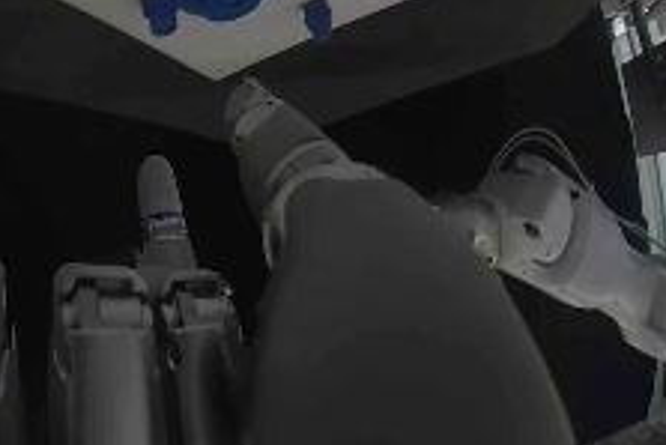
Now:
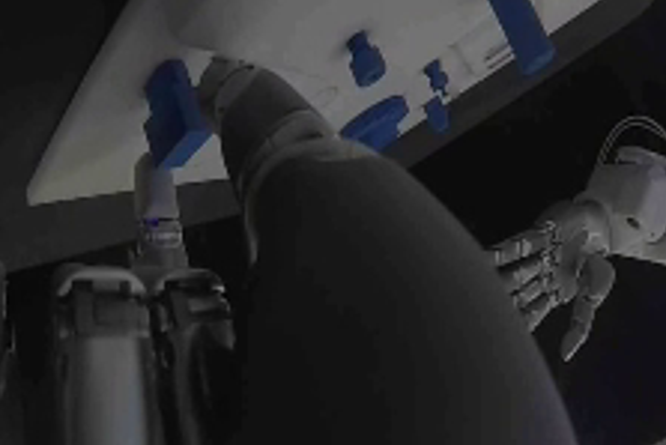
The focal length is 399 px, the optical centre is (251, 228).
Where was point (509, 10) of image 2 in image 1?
out of view
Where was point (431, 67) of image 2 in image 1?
out of view
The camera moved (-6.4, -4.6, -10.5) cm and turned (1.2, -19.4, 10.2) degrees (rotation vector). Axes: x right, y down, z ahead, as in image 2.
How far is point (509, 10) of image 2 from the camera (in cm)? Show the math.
Same point in image 1: out of view, so can't triangulate
Depth by eye ≈ 14.0 cm
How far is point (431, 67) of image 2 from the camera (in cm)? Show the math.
Same point in image 1: out of view, so can't triangulate
Depth by eye ≈ 25.8 cm
